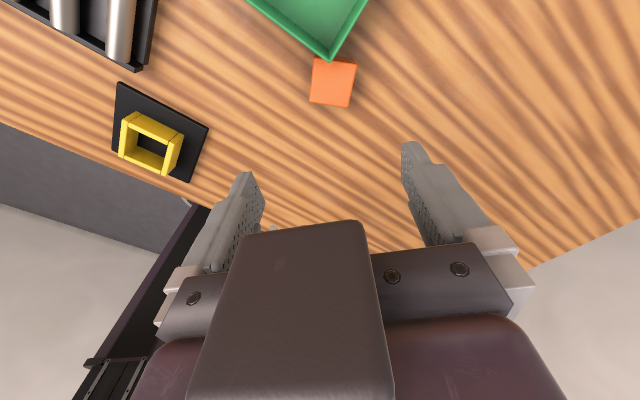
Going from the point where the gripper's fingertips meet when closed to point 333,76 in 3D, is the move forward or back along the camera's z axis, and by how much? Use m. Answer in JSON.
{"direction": "forward", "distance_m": 0.118}

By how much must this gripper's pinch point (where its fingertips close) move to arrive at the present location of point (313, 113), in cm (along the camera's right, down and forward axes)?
(-1.4, -10.7, 18.1)

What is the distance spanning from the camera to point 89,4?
25.6 centimetres

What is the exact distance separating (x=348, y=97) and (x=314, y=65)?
5.4 centimetres

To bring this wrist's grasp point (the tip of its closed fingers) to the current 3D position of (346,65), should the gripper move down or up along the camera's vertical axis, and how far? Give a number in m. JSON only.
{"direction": "up", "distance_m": 0.135}

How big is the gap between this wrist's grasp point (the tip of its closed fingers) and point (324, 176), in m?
0.251

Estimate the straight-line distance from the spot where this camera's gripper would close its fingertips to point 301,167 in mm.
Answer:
245

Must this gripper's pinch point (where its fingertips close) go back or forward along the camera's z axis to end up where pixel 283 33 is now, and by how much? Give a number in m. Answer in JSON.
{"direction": "forward", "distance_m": 0.121}

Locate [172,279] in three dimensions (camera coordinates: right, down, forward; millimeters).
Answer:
(-58, 31, 93)

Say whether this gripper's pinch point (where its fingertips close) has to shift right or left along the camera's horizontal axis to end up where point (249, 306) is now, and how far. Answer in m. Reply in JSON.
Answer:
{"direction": "left", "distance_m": 0.018}

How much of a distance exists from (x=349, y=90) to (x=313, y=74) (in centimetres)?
4.6

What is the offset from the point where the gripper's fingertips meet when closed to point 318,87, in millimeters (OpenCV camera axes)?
(-6, -118, 126)

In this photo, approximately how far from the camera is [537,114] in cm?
33.4

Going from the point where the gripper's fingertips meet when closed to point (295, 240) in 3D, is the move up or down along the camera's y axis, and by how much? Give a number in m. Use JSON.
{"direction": "down", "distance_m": 0.026}

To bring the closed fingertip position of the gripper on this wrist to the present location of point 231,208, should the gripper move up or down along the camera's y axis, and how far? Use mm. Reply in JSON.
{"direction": "down", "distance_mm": 21}

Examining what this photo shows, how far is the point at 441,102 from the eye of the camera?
326 millimetres

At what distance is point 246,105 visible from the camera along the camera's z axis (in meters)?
0.332

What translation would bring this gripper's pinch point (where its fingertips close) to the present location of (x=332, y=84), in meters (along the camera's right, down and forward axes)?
(0.010, -0.120, 0.123)

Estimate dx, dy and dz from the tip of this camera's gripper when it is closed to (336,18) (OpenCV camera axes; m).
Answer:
(0.014, -0.187, 0.109)

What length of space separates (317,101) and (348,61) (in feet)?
0.183
